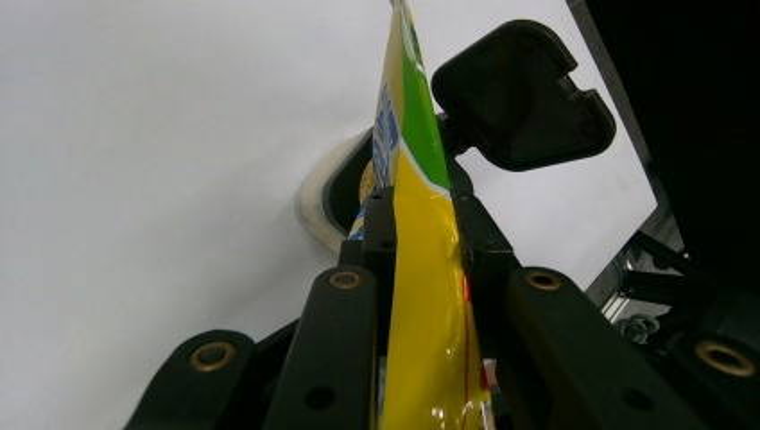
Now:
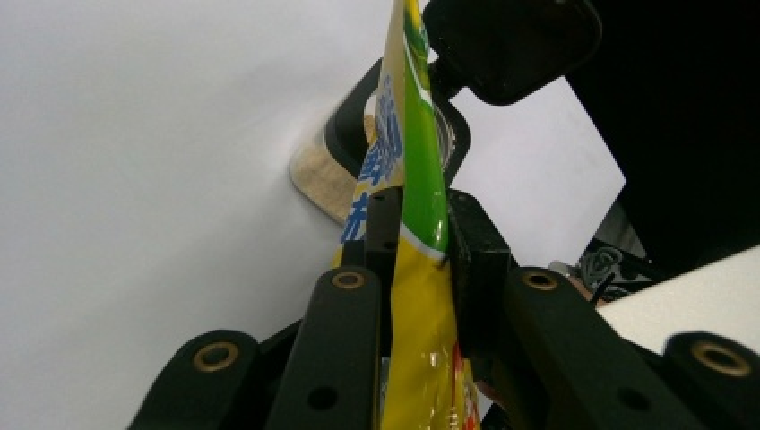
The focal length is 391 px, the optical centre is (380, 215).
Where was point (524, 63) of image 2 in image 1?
[533, 139]
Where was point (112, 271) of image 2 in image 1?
[127, 301]
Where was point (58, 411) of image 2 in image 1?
[82, 420]
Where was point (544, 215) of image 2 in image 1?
[557, 243]
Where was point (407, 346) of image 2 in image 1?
moved
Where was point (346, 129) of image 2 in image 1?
[342, 198]
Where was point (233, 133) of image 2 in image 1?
[243, 167]
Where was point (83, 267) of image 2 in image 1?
[102, 298]
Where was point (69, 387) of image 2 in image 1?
[91, 401]
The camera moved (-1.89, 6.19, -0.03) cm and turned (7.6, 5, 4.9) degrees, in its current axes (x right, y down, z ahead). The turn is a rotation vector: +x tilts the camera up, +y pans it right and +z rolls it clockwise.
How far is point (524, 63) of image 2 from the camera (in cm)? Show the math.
Match in image 1: (533, 139)
Lens distortion: small
With the camera's turn undone = (533, 139) rotated by (-7.6, -5, -4.9) degrees = (488, 182)
Disparity in y = 182 − 63 = 119 px
Pixels from centre = 182 − 215 = -33 px
Depth = (focal length × move down − pixels from centre × move ahead) / disparity = (391 × 6.19 − (-33) × (-0.03)) / 119 = (2420.29 − 0.99) / 119 = 2419.3 / 119 = 20.3 cm
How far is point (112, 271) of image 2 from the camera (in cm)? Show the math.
Match in image 1: (127, 301)
Lens distortion: small
With the camera's turn undone = (127, 301) rotated by (-7.6, -5, -4.9) degrees = (74, 391)
Disparity in y = 391 − 271 = 120 px
Pixels from centre = 391 − 215 = 176 px
Depth = (focal length × move down − pixels from centre × move ahead) / disparity = (391 × 6.19 − 176 × (-0.03)) / 120 = (2420.29 − (-5.28)) / 120 = 2425.57 / 120 = 20.2 cm
